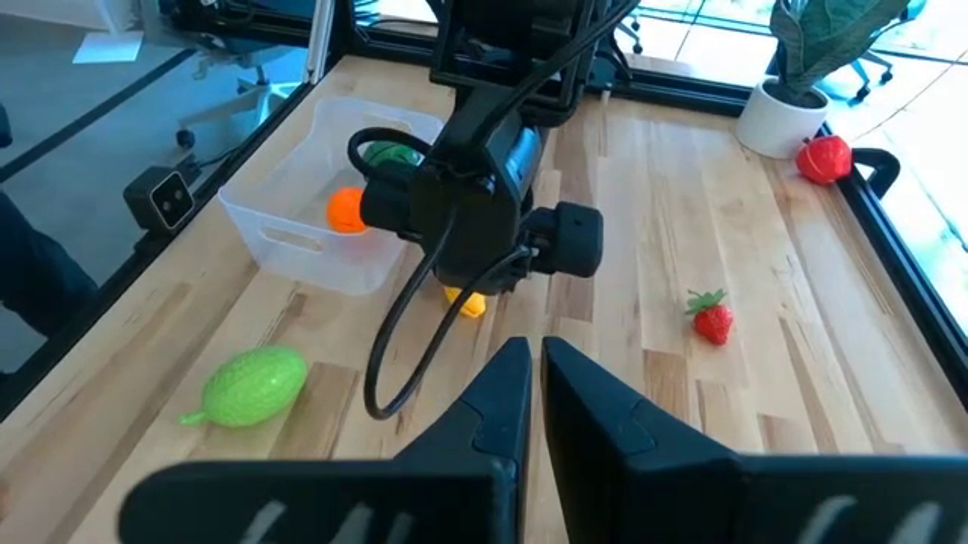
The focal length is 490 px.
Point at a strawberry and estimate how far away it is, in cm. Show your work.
Pixel: (711, 315)
Edge pixels: (709, 294), (711, 342)
Apparent size = sqrt((711 - 709)^2 + (342 - 294)^2) = 48 px
Real size ≈ 4.3 cm
Depth = focal length * real size / apparent size = 490 * 4.3 / 48 = 43.9 cm
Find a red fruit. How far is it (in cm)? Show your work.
Pixel: (825, 157)
Edge pixels: (815, 140), (835, 180)
Apparent size = sqrt((835 - 815)^2 + (180 - 140)^2) = 45 px
Real size ≈ 5.8 cm
Depth = focal length * real size / apparent size = 490 * 5.8 / 45 = 63.2 cm
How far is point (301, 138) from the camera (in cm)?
58.7
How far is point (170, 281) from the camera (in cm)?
42.6
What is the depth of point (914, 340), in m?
0.466
